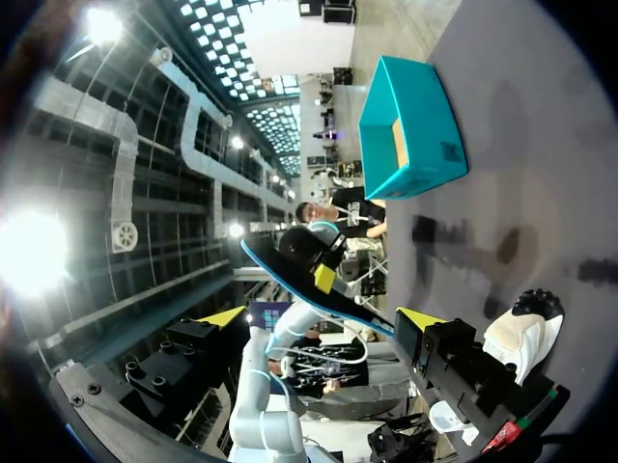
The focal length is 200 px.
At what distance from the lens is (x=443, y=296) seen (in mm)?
432

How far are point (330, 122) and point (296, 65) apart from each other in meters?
2.775

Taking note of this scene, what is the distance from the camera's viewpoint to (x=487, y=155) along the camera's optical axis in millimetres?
249

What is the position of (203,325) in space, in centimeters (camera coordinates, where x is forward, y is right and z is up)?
(7.4, -5.4, -4.0)

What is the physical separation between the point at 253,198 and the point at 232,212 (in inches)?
40.12

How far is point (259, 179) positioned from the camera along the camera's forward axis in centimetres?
727.1

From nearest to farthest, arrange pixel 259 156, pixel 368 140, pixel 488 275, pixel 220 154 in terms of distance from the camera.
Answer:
1. pixel 488 275
2. pixel 368 140
3. pixel 220 154
4. pixel 259 156

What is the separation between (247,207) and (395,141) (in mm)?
7290

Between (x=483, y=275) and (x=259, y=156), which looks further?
(x=259, y=156)

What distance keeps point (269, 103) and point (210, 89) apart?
7.768 feet

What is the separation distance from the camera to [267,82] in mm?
5276

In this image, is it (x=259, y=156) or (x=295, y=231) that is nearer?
(x=295, y=231)

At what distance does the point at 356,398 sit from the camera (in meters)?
1.356

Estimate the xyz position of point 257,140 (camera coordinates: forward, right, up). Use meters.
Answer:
(7.115, -2.576, 3.839)

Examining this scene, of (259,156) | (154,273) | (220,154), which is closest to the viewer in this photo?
(154,273)

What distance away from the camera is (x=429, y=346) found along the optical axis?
66mm

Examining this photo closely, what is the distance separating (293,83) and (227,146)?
10.582 feet

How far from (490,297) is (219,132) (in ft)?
24.896

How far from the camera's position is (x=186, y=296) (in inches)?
181.59

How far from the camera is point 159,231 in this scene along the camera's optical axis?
153.63 inches

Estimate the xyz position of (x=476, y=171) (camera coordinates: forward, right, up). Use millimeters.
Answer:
(288, 290, 125)

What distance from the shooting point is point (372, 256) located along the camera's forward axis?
9.101 feet

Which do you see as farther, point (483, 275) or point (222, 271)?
point (222, 271)
